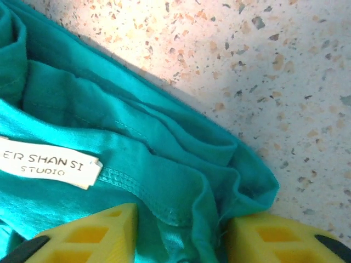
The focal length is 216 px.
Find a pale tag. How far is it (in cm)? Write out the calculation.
Position in the image: (49, 162)
Opposite edges: (46, 179), (52, 145)
Size in the image = sqrt((52 - 46)^2 + (179 - 145)^2) = 35 px
True size ≈ 1.5 cm
Depth = focal length * true size / size in the image = 216 * 1.5 / 35 = 9.3 cm
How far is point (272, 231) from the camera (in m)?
0.072
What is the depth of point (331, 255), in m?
0.055
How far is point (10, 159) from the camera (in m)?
0.089
